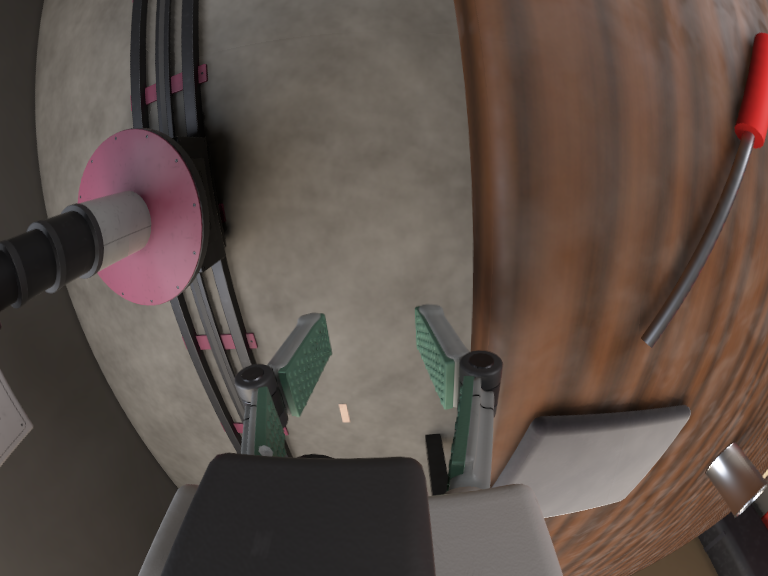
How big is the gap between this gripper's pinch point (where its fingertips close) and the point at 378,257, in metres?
0.808

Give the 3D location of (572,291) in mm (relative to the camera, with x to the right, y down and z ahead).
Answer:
(97, 2, 149)

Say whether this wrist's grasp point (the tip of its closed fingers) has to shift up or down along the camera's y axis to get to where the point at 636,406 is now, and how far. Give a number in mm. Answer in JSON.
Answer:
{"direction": "down", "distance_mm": 65}

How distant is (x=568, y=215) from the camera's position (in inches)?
5.28

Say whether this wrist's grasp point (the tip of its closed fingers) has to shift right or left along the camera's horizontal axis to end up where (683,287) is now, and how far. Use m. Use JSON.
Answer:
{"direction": "right", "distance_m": 0.178}

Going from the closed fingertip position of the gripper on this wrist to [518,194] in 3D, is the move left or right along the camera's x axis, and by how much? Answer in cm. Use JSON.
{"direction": "right", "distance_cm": 6.5}

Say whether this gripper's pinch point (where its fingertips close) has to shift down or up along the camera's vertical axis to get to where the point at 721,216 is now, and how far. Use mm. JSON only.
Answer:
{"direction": "up", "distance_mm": 67}

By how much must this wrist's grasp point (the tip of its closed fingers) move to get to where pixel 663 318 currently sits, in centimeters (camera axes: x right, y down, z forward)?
(16.8, -0.8, -1.7)

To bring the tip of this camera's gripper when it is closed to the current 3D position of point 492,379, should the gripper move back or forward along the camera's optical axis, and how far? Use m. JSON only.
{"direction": "back", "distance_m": 0.051}

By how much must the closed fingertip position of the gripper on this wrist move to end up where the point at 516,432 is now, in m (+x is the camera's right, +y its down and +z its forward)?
(0.093, 0.069, 0.031)

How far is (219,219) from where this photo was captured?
0.864 metres

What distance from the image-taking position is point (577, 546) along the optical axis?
0.300m

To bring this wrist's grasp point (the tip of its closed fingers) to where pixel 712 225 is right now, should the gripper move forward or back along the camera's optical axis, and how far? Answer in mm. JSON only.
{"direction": "back", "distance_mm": 37}

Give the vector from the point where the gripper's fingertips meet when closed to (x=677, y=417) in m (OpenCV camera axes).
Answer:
(0.248, 0.081, 0.020)

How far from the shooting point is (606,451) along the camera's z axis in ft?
0.594

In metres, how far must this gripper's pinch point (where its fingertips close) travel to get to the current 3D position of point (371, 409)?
1.120

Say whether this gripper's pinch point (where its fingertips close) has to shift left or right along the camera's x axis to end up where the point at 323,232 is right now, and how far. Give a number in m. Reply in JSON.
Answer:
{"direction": "left", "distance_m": 0.169}

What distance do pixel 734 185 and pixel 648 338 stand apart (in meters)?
0.113
